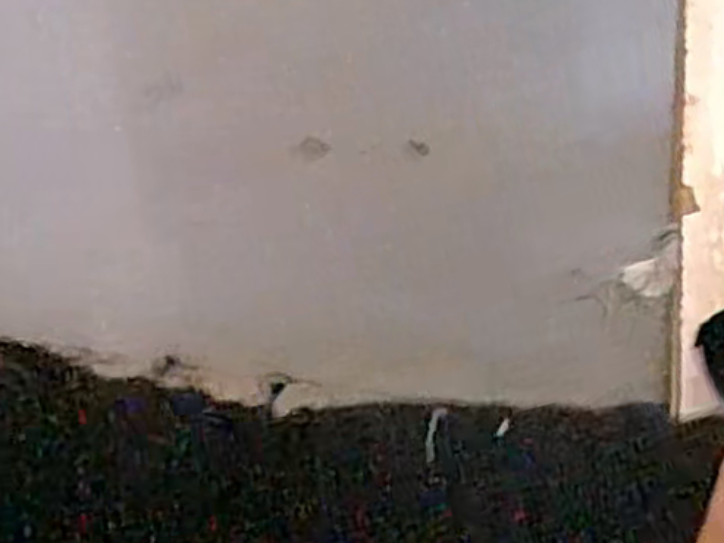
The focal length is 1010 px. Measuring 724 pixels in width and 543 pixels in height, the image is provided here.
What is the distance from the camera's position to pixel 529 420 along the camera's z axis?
0.312m

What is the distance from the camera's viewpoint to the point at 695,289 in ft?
1.359

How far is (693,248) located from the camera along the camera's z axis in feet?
1.385

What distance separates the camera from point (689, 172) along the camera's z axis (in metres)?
0.440

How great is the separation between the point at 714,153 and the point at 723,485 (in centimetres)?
22.8

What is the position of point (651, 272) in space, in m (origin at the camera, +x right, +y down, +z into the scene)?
(0.130, 0.001, 0.441)

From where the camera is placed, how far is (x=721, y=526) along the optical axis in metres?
0.254

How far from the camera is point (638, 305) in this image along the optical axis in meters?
0.442

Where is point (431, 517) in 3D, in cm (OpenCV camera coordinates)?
(2.3, 7.8, 32.8)

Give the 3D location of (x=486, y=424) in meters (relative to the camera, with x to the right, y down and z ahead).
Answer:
(0.039, 0.047, 0.315)

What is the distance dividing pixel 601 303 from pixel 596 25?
1.004 ft

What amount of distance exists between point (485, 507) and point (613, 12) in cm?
45.5

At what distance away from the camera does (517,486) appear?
323 mm

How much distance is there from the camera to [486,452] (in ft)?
1.047

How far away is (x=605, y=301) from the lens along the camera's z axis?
17.85 inches
